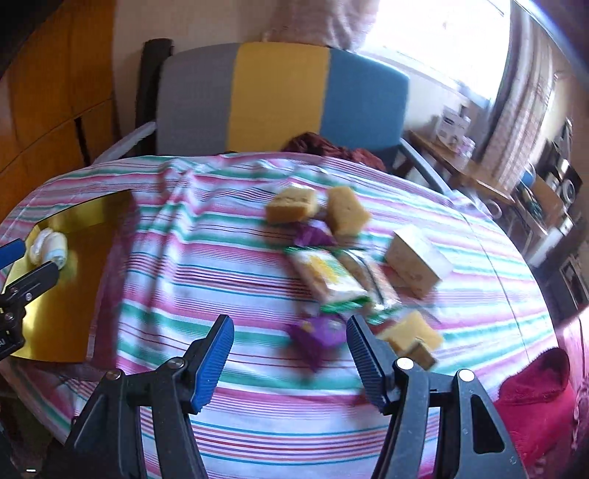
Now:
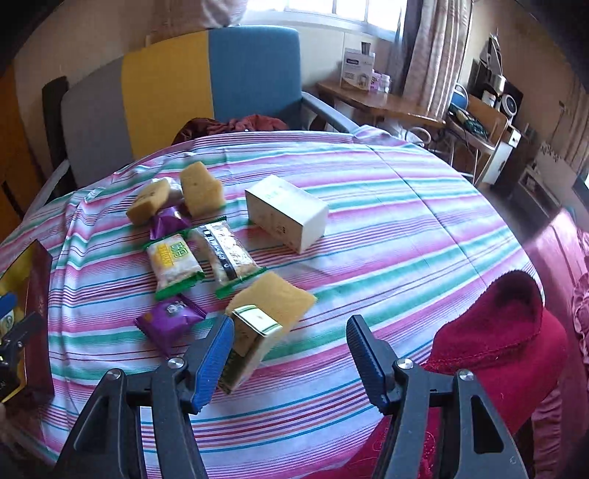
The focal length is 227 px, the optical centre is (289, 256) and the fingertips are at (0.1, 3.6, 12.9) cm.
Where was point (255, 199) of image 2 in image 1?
[402, 243]
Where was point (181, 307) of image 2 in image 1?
[339, 324]
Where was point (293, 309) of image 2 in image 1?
[431, 345]
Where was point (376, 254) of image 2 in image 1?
[468, 314]
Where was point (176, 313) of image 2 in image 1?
[336, 329]
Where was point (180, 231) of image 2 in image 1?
[326, 247]
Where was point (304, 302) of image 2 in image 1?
[436, 341]
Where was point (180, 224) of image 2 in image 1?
[325, 240]
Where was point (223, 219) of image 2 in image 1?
[364, 249]
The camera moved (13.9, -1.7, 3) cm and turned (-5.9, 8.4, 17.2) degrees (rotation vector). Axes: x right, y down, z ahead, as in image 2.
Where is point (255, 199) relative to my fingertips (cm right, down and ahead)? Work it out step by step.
Match in image 1: (402, 243)
Lens distortion: too large to triangulate
Depth: about 26.9 cm
Right of the camera: about -4.2 cm
Down from the camera: about -7.1 cm
From the fingertips = (right, down, depth) - fingertips = (-4.2, -7.1, 26.9) - (0.1, 3.6, 12.9) = (-4.3, -10.7, 14.0) cm
If I closed now, would that point be between the fingertips? no
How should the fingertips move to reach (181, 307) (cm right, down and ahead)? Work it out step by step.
Match in image 1: (339, 324)
Lens distortion: too large to triangulate
Depth: about 19.8 cm
Right of the camera: about -10.5 cm
Down from the camera: about 4.9 cm
From the fingertips = (right, down, depth) - fingertips = (-10.5, 4.9, 19.8) - (0.1, 3.6, 12.9) = (-10.6, 1.3, 6.9) cm
If I closed now, would that point be between the fingertips? no
